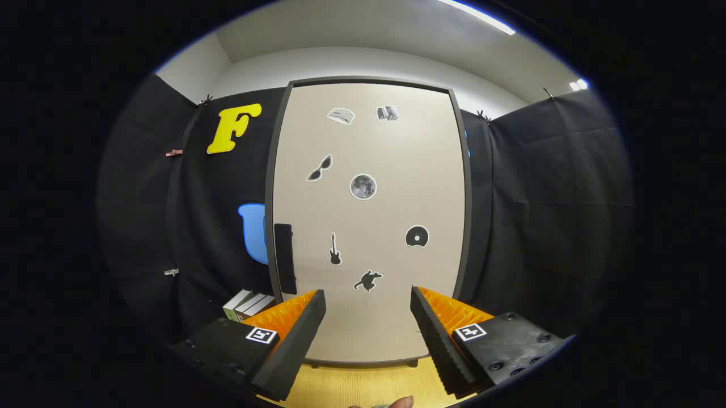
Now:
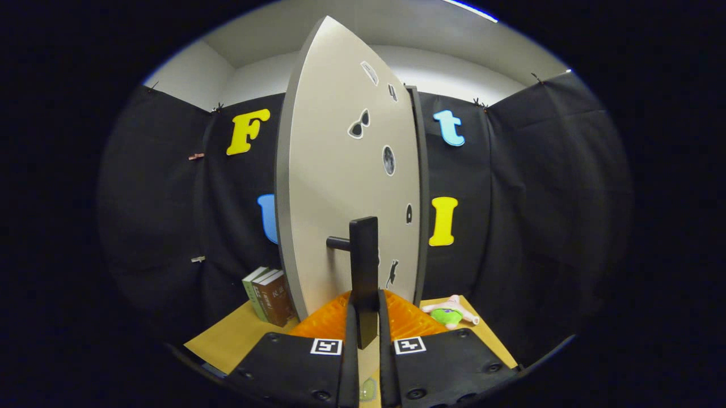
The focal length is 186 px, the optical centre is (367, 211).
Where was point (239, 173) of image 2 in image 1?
[218, 176]
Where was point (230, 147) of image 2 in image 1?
[212, 144]
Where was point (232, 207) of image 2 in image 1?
[209, 212]
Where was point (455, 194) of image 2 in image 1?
hidden
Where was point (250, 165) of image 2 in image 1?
[232, 166]
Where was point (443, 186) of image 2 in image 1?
hidden
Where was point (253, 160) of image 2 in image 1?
[236, 161]
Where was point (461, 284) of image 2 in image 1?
hidden
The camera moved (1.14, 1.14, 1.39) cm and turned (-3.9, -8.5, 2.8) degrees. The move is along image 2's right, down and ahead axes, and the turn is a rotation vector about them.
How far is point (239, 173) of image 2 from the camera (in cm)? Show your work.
Same point in image 1: (218, 176)
Lens distortion: too large to triangulate
Depth ≈ 67.8 cm
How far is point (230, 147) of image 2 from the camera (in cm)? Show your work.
Same point in image 1: (212, 144)
Lens distortion: too large to triangulate
Depth ≈ 66.2 cm
